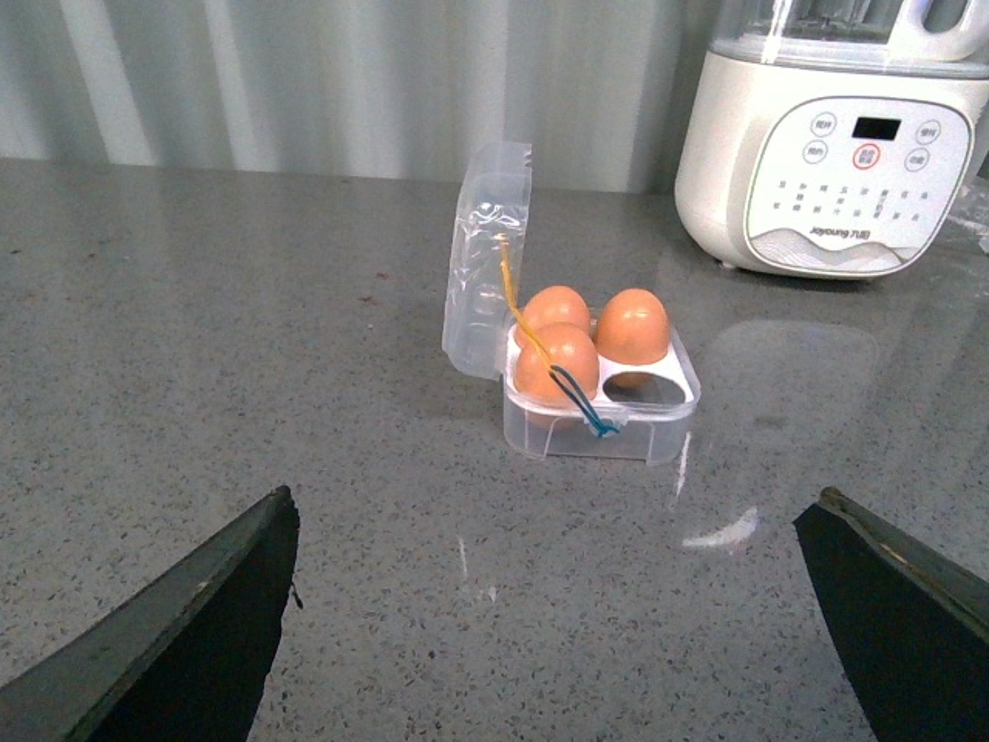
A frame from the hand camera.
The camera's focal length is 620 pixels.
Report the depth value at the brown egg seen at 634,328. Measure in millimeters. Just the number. 326
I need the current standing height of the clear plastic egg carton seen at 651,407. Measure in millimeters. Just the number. 138
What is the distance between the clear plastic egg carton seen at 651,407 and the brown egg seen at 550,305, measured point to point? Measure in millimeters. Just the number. 80
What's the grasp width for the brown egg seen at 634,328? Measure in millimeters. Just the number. 39
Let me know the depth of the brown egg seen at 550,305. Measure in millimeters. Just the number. 338
